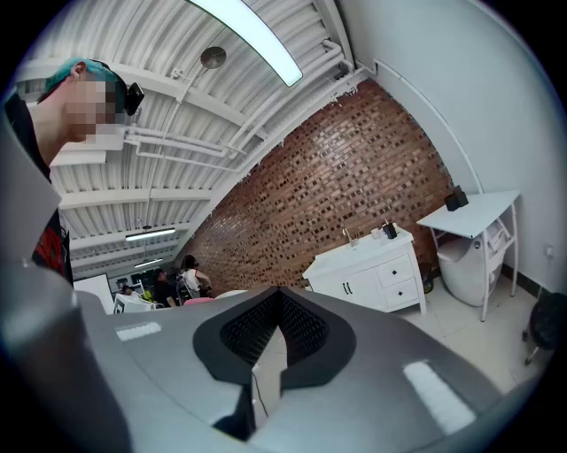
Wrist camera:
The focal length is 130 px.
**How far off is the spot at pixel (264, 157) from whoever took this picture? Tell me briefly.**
The camera is 196 cm from the spot at pixel (264, 157).

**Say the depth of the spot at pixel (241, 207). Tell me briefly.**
I'd say 234 cm.

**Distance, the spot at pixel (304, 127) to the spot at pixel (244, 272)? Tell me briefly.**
Roughly 269 cm.

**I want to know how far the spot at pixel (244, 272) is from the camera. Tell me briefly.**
It's about 252 cm away.

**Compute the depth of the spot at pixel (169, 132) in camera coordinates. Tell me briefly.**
Maybe 119 cm.

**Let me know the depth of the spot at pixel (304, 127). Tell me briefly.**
That's 158 cm.

